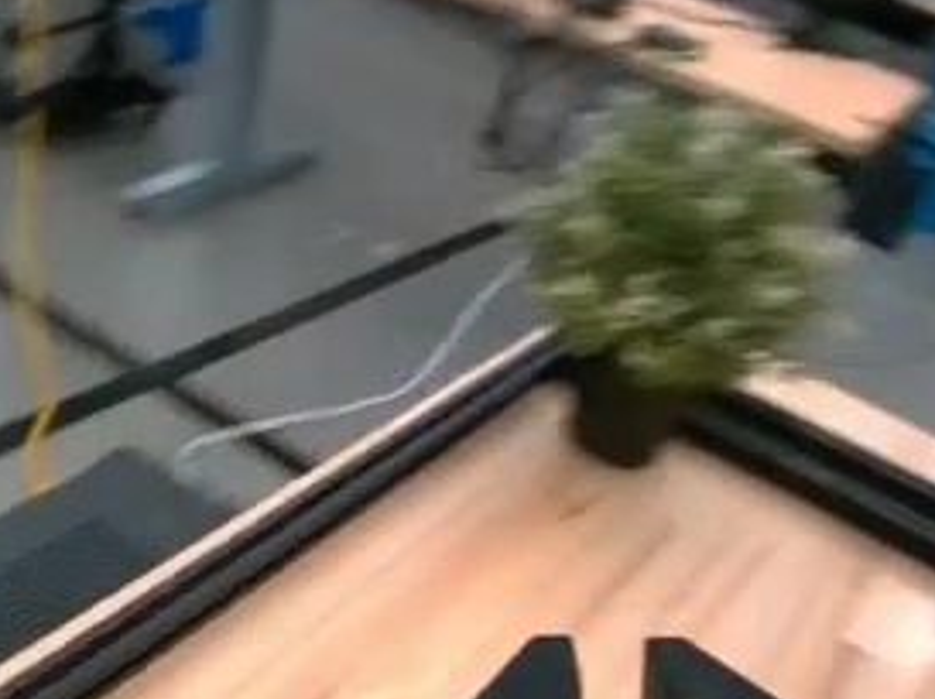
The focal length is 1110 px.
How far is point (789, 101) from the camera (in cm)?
195.0
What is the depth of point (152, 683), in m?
0.464
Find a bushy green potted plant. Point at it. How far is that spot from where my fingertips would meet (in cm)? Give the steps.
Where the fingertips would meet: at (615, 697), depth: about 11.0 cm
Bushy green potted plant: at (683, 241), depth: about 57.9 cm
Ahead = object depth - fingertip depth = 57.9 - 11.0 = 46.9 cm
Right of the fingertips: about 7.9 cm
Down from the fingertips: about -15.6 cm
Distance = sqrt(ahead^2 + right^2 + down^2) = sqrt(46.9^2 + 7.9^2 + (-15.6)^2) = 50.1 cm
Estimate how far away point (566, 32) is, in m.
1.993
